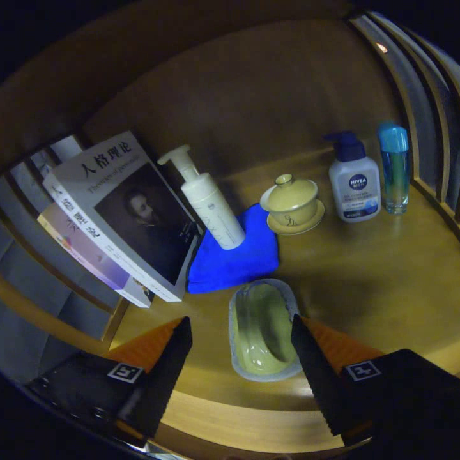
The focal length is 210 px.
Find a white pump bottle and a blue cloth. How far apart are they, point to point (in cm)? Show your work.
White pump bottle: at (201, 190), depth ≈ 24.5 cm
Blue cloth: at (223, 269), depth ≈ 26.6 cm
Difference across the image ≈ 11.5 cm
Depth difference = 26.6 - 24.5 = 2.1 cm
Total distance = √(difference across the image² + depth difference²) = √(11.5² + 2.1²) = 11.7 cm
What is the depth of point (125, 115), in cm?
25.0
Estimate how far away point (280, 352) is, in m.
0.143
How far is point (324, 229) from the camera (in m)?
0.277
